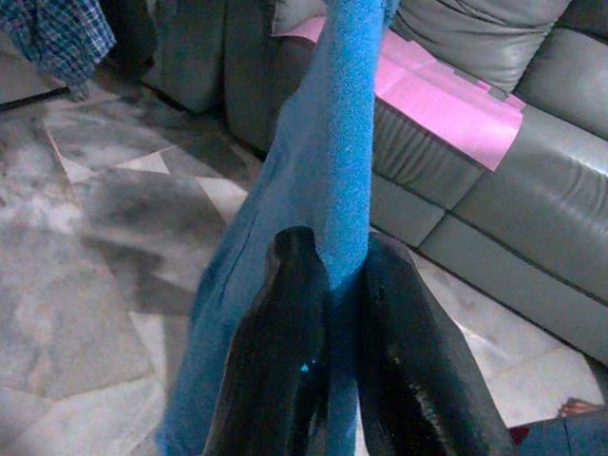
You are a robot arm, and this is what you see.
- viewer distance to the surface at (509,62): 1154 millimetres
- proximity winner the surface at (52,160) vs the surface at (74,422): the surface at (74,422)
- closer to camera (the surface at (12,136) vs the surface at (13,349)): the surface at (13,349)
